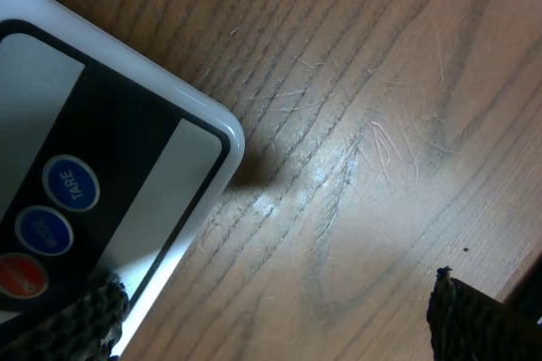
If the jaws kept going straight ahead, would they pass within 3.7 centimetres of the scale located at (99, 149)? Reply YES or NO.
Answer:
NO.
